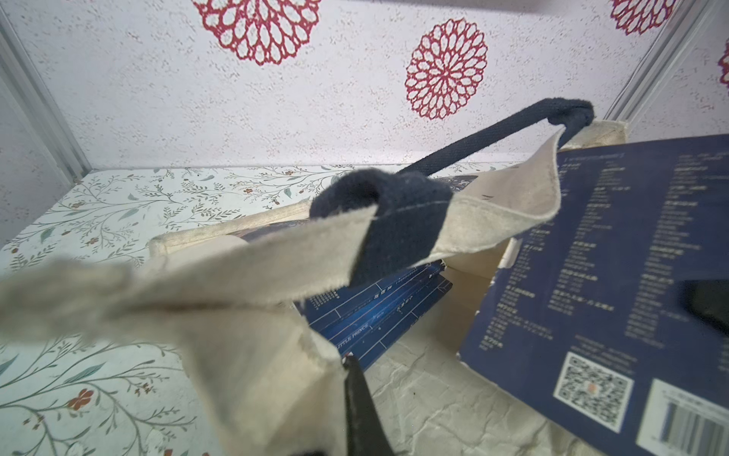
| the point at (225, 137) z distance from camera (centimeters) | 52.5 |
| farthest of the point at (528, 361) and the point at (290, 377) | point at (528, 361) |
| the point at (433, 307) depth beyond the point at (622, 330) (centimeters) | 16.2 |
